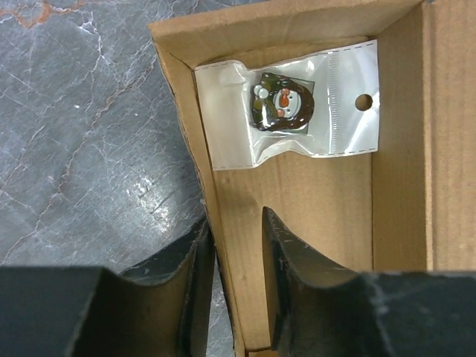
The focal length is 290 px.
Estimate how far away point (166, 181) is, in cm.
15.8
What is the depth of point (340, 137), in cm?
14.8
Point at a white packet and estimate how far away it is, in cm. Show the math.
Position in the image: (296, 104)
Edge pixels: (202, 120), (378, 95)
Apparent size = sqrt((378 - 202)^2 + (120 - 95)^2) = 178 px
Real size: about 8.7 cm
Depth = focal length * real size / apparent size = 290 * 8.7 / 178 = 14.2 cm
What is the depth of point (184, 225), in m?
0.162
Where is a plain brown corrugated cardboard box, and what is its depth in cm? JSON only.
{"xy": [392, 208], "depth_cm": 14.4}
